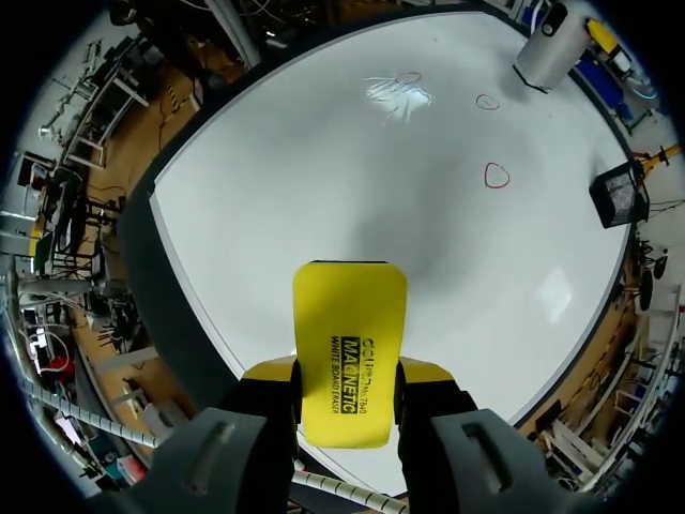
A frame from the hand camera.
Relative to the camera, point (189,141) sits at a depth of 237mm.
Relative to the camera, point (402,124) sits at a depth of 207mm.
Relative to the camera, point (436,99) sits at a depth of 205mm.
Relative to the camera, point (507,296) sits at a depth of 187mm.
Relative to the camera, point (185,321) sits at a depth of 221mm.
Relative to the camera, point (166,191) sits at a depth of 236mm.
